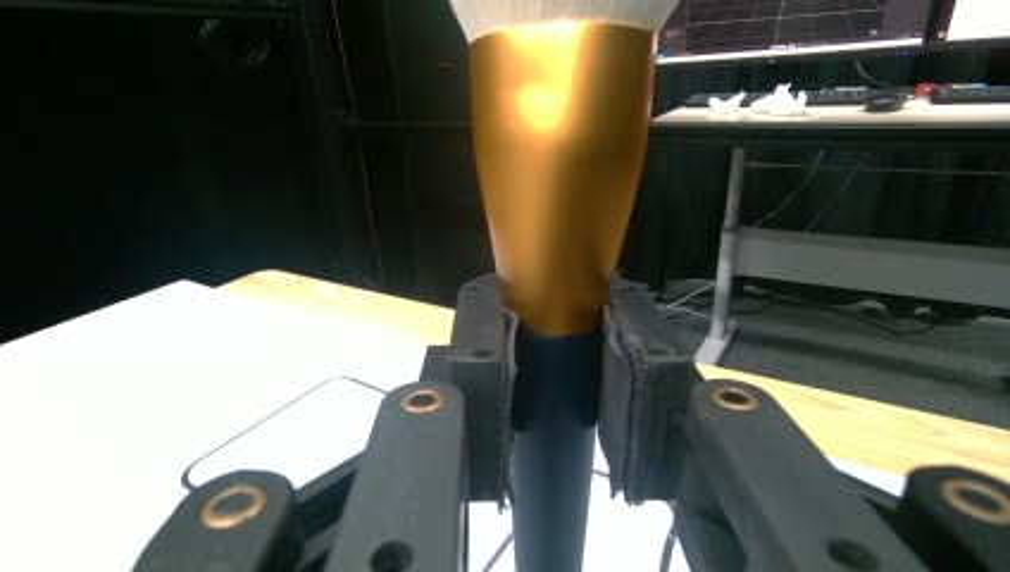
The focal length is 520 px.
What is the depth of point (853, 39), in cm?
122.4
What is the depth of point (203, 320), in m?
0.475
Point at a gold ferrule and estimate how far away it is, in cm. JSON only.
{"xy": [563, 72], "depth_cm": 7.4}
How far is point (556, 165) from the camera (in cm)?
7.9
